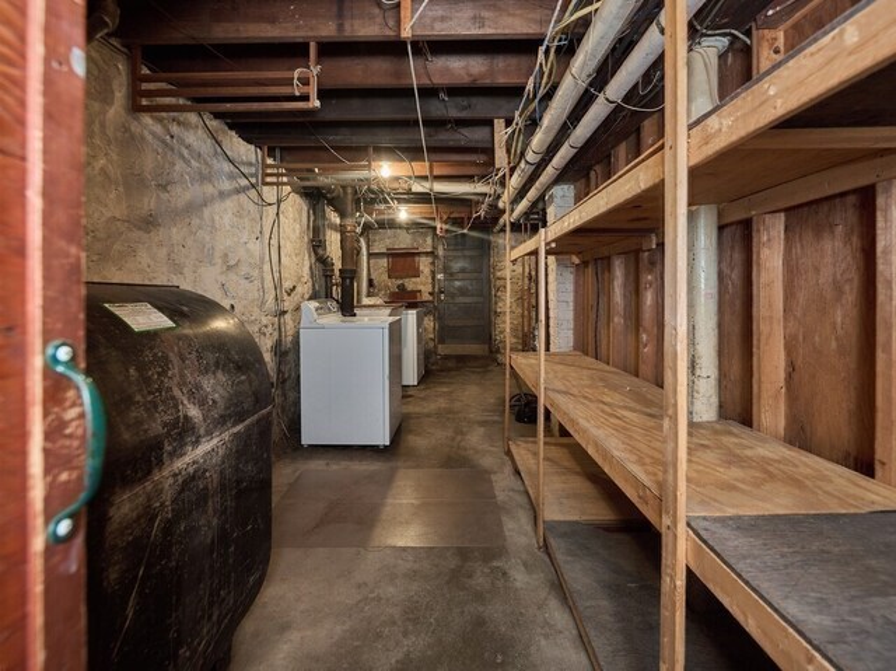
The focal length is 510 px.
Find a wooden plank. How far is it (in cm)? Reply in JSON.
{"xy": [542, 385], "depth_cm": 231.5}
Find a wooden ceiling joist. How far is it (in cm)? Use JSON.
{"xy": [350, 67], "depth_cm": 255.4}
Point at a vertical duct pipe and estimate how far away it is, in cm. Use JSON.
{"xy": [702, 248], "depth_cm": 169.0}
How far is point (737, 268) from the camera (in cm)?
184.7
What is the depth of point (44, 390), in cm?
82.6
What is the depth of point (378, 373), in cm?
371.2
